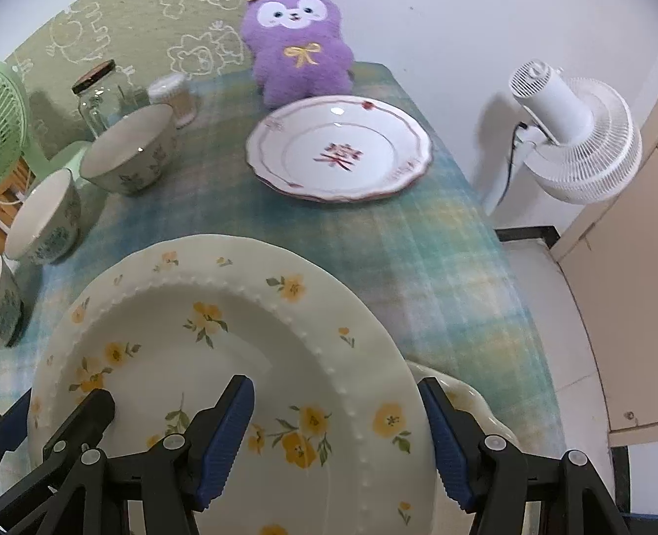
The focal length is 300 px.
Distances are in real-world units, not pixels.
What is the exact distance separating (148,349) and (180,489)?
93mm

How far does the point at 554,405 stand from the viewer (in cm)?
16.9

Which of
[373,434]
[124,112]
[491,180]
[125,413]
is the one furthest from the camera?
[491,180]

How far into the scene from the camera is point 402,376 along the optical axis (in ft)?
0.308

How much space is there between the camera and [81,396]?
108 millimetres

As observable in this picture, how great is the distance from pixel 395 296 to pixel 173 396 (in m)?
0.165

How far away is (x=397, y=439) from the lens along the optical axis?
8.3 centimetres

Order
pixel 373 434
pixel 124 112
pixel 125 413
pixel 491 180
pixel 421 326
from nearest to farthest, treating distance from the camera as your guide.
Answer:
pixel 373 434, pixel 125 413, pixel 421 326, pixel 124 112, pixel 491 180

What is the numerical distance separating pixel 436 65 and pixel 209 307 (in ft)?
1.948

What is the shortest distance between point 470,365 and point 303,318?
0.147 meters

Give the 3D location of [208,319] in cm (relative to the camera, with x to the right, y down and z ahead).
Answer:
(-5.4, 2.2, 12.6)

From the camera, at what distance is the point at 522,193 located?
0.851m

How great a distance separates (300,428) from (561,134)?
1.954 feet

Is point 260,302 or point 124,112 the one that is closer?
point 260,302

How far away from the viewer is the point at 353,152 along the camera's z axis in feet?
0.979

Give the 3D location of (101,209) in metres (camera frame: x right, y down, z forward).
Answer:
(-0.284, -0.082, 0.298)

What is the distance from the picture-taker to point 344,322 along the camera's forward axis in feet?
0.349

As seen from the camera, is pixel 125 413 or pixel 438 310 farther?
pixel 438 310

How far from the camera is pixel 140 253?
0.428 ft

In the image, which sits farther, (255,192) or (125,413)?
(255,192)

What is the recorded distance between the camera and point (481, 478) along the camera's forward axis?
0.184 feet

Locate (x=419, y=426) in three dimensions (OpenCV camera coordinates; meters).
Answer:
(0.029, 0.050, 0.084)

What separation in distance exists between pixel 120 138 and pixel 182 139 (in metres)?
0.088
